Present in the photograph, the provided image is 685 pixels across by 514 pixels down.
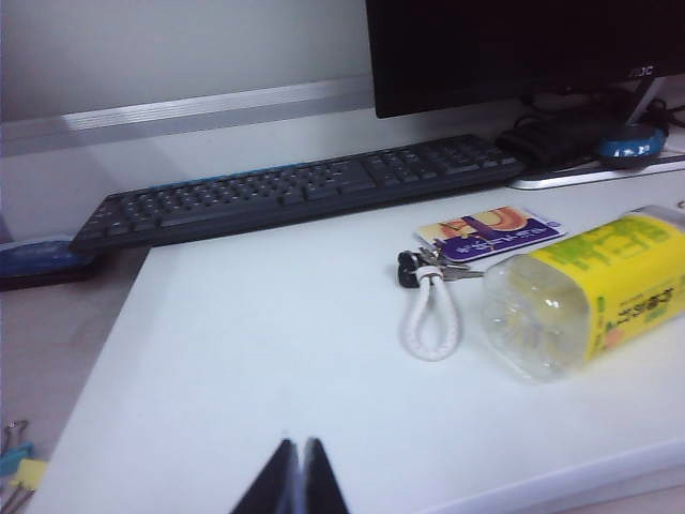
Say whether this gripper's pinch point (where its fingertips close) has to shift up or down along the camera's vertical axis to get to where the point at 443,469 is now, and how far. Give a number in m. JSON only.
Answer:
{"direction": "down", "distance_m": 0.057}

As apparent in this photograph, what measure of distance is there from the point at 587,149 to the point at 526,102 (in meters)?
0.110

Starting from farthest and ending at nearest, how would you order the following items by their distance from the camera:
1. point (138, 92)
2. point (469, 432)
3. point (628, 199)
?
1. point (138, 92)
2. point (628, 199)
3. point (469, 432)

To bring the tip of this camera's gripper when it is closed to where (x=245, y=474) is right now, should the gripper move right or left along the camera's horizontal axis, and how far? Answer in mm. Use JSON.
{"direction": "left", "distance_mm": 40}

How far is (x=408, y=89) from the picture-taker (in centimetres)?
47.7

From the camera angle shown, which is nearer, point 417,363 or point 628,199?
point 417,363

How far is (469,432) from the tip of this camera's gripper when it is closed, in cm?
16.1

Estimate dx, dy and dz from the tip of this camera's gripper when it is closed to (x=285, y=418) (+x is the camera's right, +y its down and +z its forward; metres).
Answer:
(-0.025, 0.046, 0.160)

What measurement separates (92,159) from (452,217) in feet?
1.350

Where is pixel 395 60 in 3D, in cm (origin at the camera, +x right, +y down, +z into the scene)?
(4.2, -18.7, 46.1)

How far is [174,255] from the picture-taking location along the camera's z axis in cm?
43.8

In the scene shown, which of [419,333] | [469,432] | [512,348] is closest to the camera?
[469,432]

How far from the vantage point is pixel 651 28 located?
1.557ft

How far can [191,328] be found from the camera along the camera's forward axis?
334mm

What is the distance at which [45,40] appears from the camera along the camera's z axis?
0.512 m

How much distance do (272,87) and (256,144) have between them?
6.7 cm

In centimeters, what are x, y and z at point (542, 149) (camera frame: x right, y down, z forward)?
(19.7, -11.2, 50.4)

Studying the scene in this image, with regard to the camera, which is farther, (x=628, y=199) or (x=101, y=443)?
(x=628, y=199)

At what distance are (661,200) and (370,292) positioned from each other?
283 millimetres

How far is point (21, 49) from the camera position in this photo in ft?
1.680

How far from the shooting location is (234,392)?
275mm

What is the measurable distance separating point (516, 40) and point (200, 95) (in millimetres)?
343

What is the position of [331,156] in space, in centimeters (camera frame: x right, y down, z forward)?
(-2.5, -12.4, 59.3)

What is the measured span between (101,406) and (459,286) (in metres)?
0.237

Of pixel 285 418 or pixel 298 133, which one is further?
pixel 298 133

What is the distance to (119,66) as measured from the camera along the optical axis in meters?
0.534

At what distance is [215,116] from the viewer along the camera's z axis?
55.8cm
